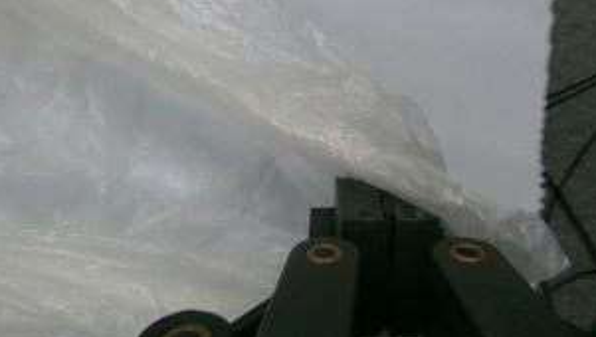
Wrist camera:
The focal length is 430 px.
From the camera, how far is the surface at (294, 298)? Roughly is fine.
0.06 m
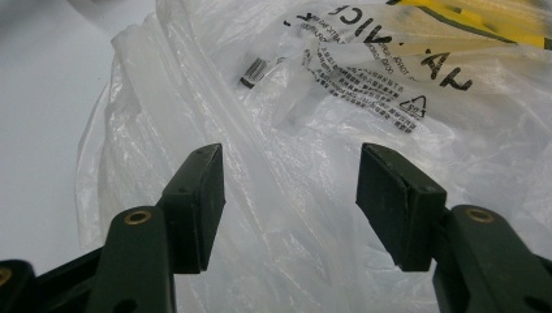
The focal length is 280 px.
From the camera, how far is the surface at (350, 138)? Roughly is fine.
0.17 m
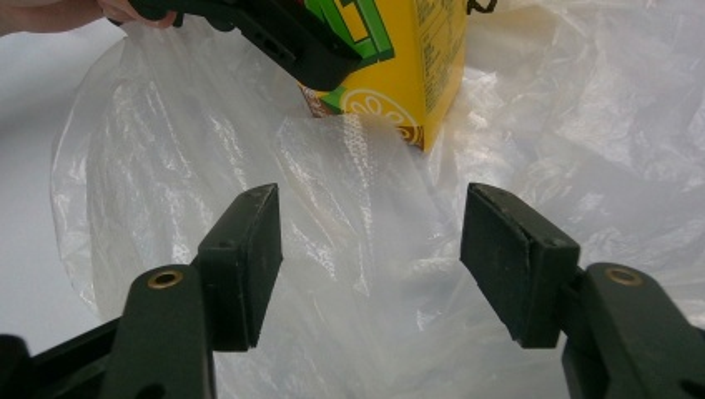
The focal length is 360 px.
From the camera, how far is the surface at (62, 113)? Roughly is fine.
0.25 m
